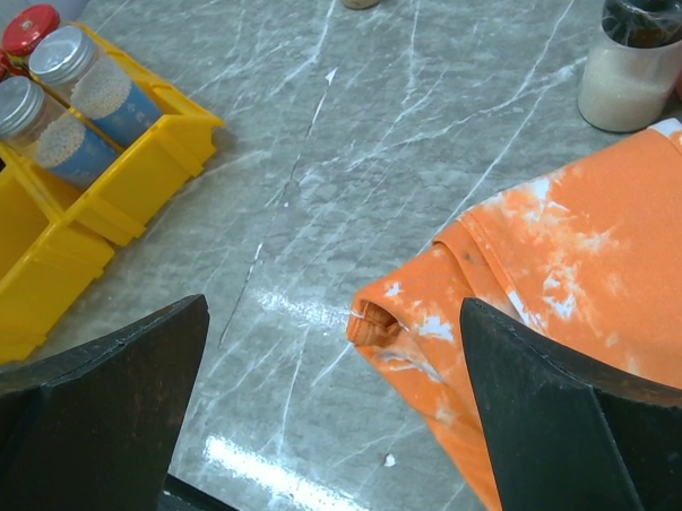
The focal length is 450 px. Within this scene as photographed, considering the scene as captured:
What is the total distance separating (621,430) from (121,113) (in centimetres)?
47.8

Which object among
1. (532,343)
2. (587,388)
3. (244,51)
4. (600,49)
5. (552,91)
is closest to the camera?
(587,388)

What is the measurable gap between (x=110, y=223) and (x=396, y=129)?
298mm

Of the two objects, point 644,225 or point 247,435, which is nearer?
point 644,225

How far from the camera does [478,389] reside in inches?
5.04

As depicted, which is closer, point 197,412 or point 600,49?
point 600,49

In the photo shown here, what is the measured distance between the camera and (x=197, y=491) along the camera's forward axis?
35.3 centimetres

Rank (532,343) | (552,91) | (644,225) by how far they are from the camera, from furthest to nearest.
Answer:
(552,91)
(644,225)
(532,343)

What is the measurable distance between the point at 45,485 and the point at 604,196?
1.076 ft

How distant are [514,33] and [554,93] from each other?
0.086 meters

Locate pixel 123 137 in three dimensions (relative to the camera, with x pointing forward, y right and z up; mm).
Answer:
(454, -222, 121)

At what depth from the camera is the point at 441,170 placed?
39.6cm

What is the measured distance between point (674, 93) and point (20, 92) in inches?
21.47

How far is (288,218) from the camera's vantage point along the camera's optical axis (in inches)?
16.81

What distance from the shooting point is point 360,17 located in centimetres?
50.8

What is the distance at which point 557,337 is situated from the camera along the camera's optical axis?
27.8 cm

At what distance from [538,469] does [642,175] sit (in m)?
0.277

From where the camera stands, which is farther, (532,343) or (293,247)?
(293,247)

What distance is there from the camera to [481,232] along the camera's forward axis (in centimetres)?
31.4

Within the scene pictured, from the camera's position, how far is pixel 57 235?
1.327ft

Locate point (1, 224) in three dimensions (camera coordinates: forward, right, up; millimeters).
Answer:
(470, -359, 33)

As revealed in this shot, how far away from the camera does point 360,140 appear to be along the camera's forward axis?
43.7 centimetres

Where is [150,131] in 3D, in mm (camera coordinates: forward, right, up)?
(419, -180, 117)
